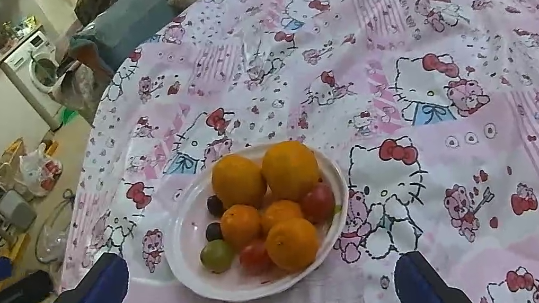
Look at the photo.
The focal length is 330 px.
Input: Which way does the white plate at (187, 232) have to go in the picture to reach the pink cartoon-print cloth at (507, 117)? Up or down?
Output: Up.
Input: Moving the pink cartoon-print cloth at (507, 117) toward the white plate at (187, 232): is that a move to the left or to the right in this view?
Output: Left.
Input: If you start at the pink cartoon-print cloth at (507, 117) and move toward the orange at (290, 165) in the picture, do you go down or up?
Output: Down.
Input: In image coordinates, is the orange at (290, 165) located right or left of the pink cartoon-print cloth at (507, 117)?
Output: Left.
Input: Which way along the image's horizontal axis does the tangerine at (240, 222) need to go to meet the pink cartoon-print cloth at (507, 117)? Reply with left or right.
Output: Right.
Input: Given a 10 cm finger opening, is the orange at (290, 165) too wide? Reply YES or NO.
Output: NO.
